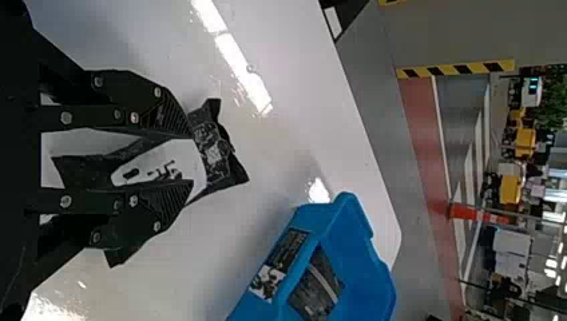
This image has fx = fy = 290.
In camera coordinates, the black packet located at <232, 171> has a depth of 10.6in.
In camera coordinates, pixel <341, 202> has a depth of 13.6in.
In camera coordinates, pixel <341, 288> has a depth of 17.3in.
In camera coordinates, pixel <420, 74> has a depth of 91.4in.
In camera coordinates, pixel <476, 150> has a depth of 233.9in.
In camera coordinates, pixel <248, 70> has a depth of 12.3in.
